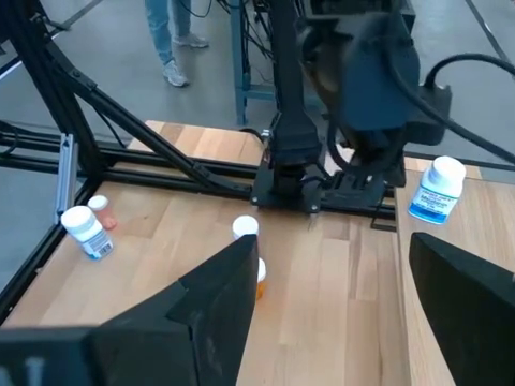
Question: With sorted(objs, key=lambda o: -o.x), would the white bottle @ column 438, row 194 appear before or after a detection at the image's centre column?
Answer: before

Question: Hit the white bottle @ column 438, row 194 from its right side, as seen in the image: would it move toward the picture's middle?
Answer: yes

